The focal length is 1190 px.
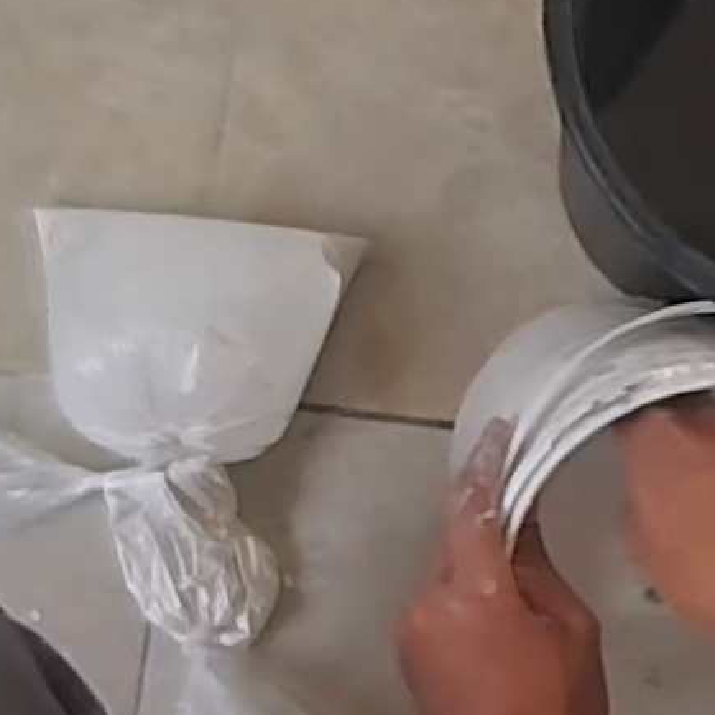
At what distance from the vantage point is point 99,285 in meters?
0.605

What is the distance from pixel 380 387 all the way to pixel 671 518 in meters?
0.256

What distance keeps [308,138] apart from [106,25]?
0.458 ft

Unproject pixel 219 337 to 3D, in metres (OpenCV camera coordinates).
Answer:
(-0.066, -0.009, 0.564)

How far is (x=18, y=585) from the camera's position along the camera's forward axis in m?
0.621

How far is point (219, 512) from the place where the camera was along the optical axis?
60.4cm

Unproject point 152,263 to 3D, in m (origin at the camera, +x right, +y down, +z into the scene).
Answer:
(-0.105, -0.048, 0.603)

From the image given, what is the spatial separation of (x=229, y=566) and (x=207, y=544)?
16 millimetres

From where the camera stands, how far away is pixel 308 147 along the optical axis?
68.3 centimetres

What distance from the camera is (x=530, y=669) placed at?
43.2cm

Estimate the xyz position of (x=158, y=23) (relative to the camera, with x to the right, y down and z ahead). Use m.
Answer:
(-0.118, -0.198, 0.701)

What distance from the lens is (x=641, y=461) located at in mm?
457

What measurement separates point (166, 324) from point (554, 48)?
21.8cm

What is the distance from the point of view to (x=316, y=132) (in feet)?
2.255

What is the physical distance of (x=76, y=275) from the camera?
0.618 meters

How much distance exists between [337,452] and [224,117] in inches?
8.12

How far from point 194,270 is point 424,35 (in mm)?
228

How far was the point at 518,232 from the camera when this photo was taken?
0.676 meters
